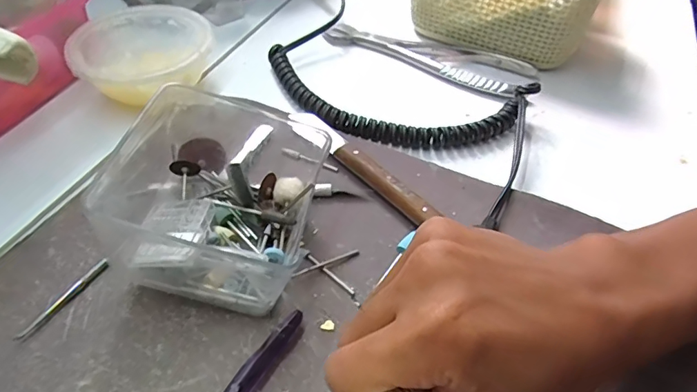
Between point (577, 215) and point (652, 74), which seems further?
point (652, 74)

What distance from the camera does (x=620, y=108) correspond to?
0.400m

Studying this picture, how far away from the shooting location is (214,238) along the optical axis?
0.261 m

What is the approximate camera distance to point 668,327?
0.664ft

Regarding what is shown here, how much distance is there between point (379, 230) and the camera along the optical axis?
29.9 cm

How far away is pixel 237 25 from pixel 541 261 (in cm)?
38.2

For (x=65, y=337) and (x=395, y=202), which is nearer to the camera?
(x=65, y=337)

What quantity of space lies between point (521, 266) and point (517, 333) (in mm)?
33

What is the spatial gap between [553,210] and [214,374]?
0.223 m

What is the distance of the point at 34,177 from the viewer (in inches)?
12.65

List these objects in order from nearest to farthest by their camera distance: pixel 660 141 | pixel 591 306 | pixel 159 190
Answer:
1. pixel 591 306
2. pixel 159 190
3. pixel 660 141

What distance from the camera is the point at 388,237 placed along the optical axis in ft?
0.967

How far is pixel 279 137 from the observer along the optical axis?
36.5cm

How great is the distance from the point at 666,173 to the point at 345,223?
246 millimetres

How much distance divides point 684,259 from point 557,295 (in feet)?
0.267

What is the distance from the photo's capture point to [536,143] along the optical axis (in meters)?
0.366

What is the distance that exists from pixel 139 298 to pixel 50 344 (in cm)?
4.4

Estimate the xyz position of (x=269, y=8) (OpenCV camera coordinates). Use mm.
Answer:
(-80, -189, 487)

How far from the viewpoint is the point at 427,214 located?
29.3cm

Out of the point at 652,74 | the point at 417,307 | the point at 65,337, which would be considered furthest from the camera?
the point at 652,74

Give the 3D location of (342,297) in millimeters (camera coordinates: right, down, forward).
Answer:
(-3, 56, 264)

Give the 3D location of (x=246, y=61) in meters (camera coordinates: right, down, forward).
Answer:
(-0.087, -0.115, 0.415)

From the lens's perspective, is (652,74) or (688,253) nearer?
(688,253)
